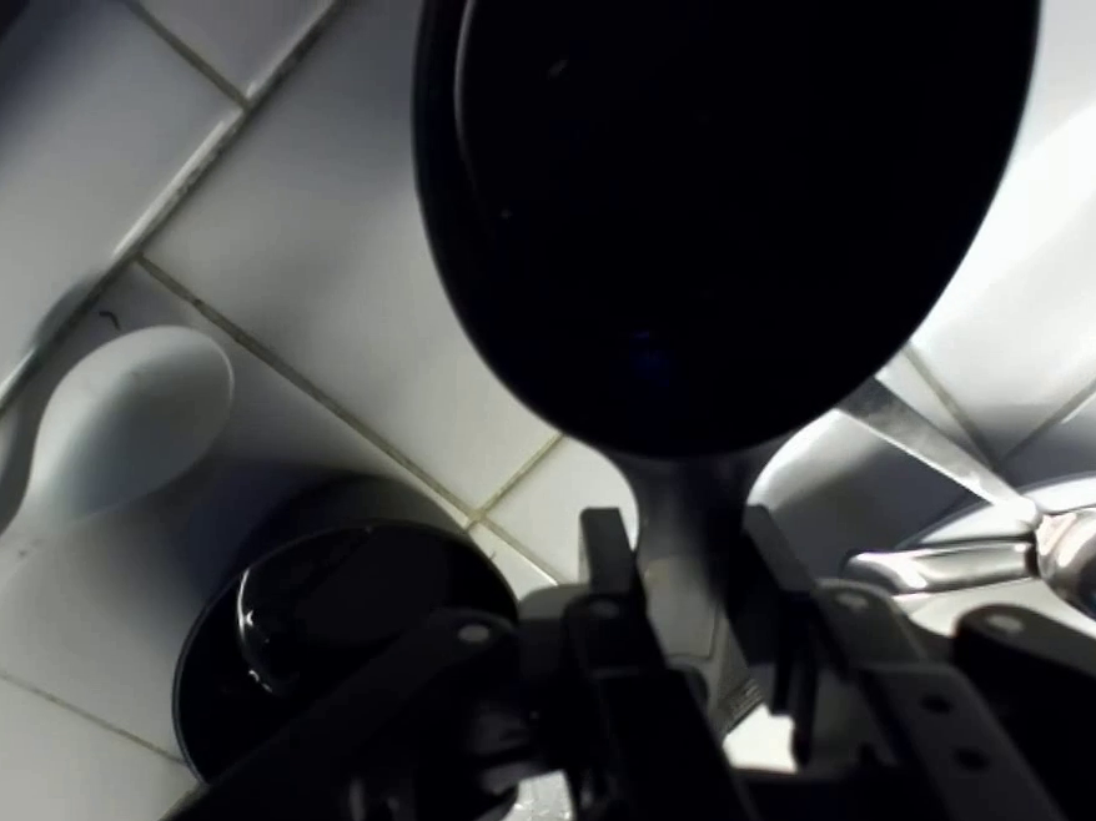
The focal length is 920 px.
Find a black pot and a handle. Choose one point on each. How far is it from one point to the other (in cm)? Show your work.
Black pot: at (362, 559), depth ≈ 23.5 cm
Handle: at (984, 484), depth ≈ 24.5 cm
Difference across the image ≈ 16.6 cm
Depth difference = 24.5 - 23.5 = 1.0 cm
Total distance = √(difference across the image² + depth difference²) = √(16.6² + 1.0²) = 16.6 cm
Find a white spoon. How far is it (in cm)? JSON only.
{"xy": [140, 403], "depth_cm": 20.8}
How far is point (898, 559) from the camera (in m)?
0.25
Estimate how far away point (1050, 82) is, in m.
0.22
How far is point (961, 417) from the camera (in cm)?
26.3
